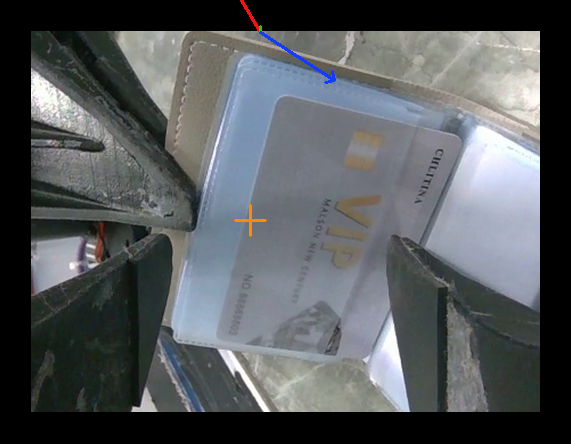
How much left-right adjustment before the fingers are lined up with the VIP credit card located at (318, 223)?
0.5 in right.
